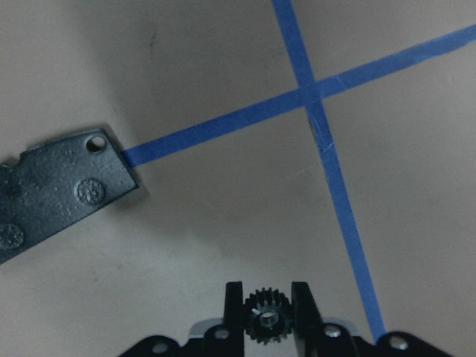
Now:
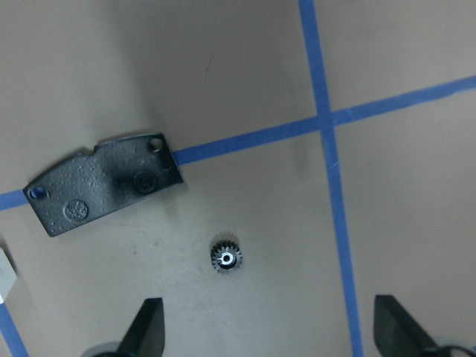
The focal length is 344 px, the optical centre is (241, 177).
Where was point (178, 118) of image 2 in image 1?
[125, 109]
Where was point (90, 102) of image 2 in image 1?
[11, 100]
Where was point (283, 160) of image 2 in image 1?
[264, 147]
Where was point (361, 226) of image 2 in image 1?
[372, 218]
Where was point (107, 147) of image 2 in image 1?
[36, 153]
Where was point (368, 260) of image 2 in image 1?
[385, 259]
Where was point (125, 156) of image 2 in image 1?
[60, 162]
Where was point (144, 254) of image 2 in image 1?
[107, 280]
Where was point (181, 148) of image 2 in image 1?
[134, 145]
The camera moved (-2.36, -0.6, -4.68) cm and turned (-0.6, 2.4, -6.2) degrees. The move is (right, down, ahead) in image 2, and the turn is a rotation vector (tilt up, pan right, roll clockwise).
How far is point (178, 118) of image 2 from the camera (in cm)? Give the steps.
In image 1: (125, 109)
Lens distortion: small
Corrected for the turn = (125, 109) rotated by (0.6, -2.4, 6.2) degrees = (117, 91)
Disparity in x = 117 - 178 = -61 px
Pixels from centre = 117 - 241 = -124 px
Depth = (focal length * move right - pixels from centre * move ahead) / disparity = (344 * (-2.36) - (-124) * (-4.68)) / (-61) = (-811.84 - 580.32) / (-61) = -1392.16 / (-61) = 22.8 cm
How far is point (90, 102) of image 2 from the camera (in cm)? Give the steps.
In image 1: (11, 100)
Lens distortion: small
Corrected for the turn = (11, 100) rotated by (0.6, -2.4, 6.2) degrees = (-1, 68)
Disparity in x = -1 - 90 = -91 px
Pixels from centre = -1 - 241 = -242 px
Depth = (focal length * move right - pixels from centre * move ahead) / disparity = (344 * (-2.36) - (-242) * (-4.68)) / (-91) = (-811.84 - 1132.56) / (-91) = -1944.4 / (-91) = 21.4 cm
